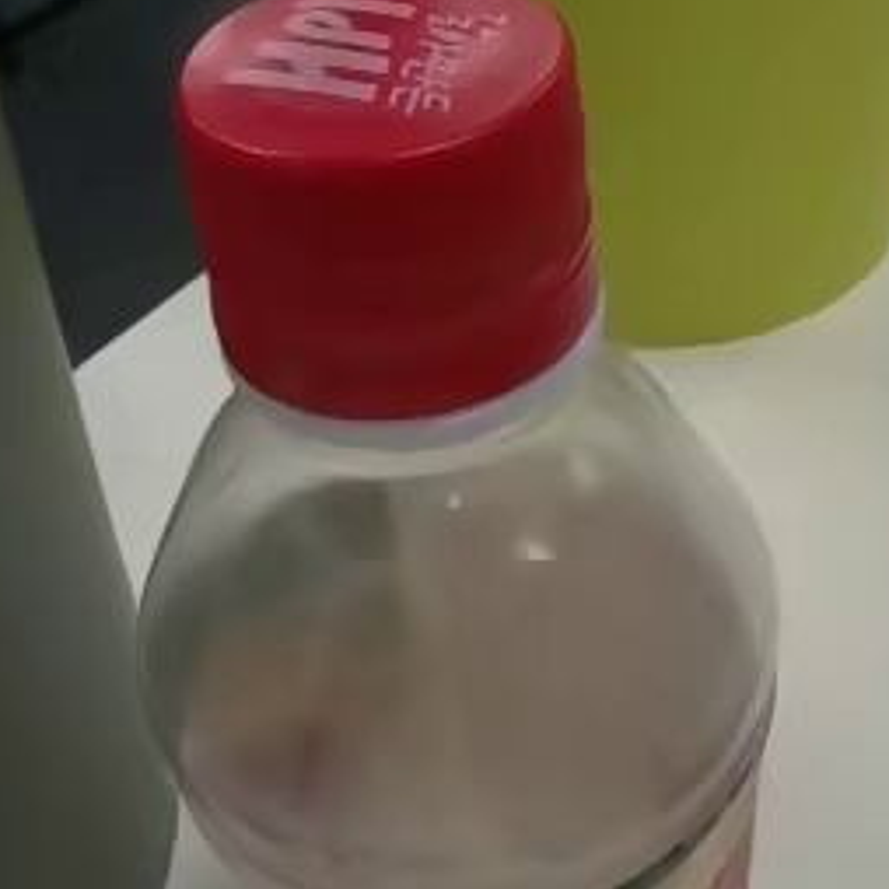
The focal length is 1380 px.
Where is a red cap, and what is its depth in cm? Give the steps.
Location: (358, 190)
Edges: (198, 220), (582, 165)
Apparent size = √((582 - 198)² + (220 - 165)²) = 388 px
Real size ≈ 2.9 cm
Depth = focal length × real size / apparent size = 1380 × 2.9 / 388 = 10.3 cm
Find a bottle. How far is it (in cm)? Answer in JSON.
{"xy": [463, 649], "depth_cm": 11.9}
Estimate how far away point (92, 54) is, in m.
2.11
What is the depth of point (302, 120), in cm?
9.7
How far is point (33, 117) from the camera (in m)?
2.00
